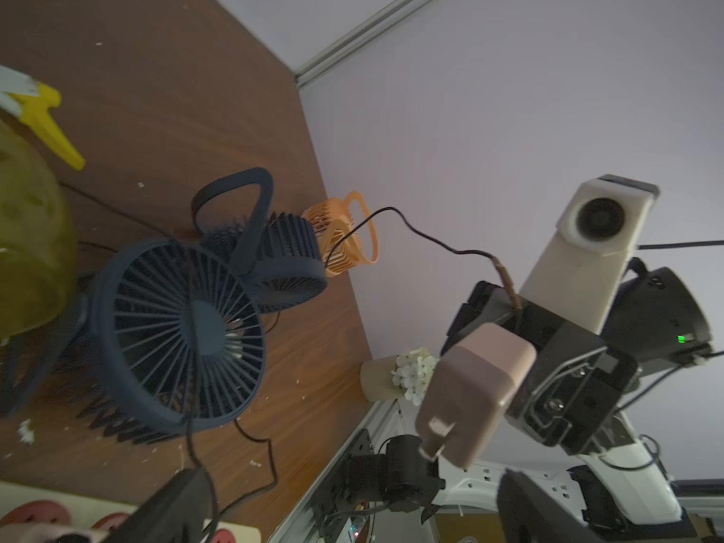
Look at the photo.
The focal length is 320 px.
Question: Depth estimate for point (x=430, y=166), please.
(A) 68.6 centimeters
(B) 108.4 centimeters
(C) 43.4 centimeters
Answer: A

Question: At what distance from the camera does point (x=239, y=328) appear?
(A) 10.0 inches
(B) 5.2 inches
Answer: A

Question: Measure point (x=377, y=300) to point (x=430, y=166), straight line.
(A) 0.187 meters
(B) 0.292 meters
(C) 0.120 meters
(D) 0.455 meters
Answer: B

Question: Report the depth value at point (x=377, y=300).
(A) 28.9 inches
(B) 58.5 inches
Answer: A

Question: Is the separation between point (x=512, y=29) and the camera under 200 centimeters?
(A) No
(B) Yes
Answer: B

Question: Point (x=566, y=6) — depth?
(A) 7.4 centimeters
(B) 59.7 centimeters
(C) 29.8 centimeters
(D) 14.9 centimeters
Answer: B

